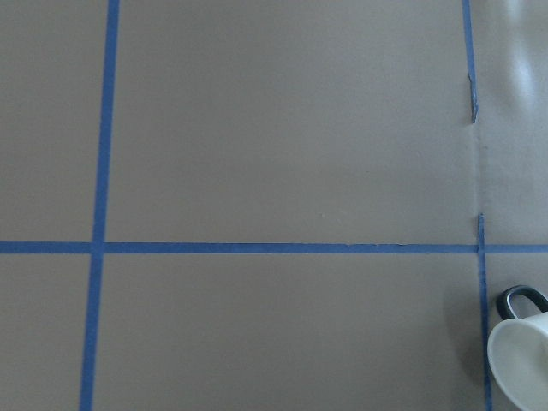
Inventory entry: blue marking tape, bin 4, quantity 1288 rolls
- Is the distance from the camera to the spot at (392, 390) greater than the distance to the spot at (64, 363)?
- Yes
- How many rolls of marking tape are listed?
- 1288 rolls
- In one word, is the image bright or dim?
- Dim
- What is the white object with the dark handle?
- A mug
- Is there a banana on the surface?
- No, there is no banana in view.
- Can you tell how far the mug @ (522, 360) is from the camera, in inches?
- 16.2 inches
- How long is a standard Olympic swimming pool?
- 50 metres
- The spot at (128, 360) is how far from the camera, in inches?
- 13.1 inches
